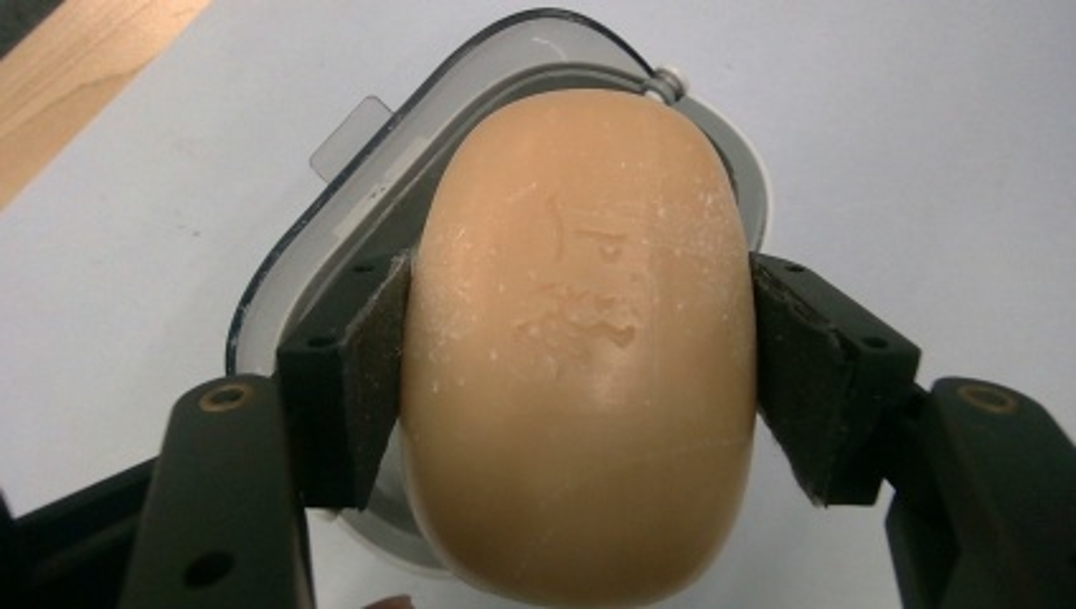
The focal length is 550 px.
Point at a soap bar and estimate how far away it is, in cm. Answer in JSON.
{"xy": [577, 402], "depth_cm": 7.4}
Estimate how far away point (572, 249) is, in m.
0.08
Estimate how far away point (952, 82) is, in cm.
18.5
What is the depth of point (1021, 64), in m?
0.19
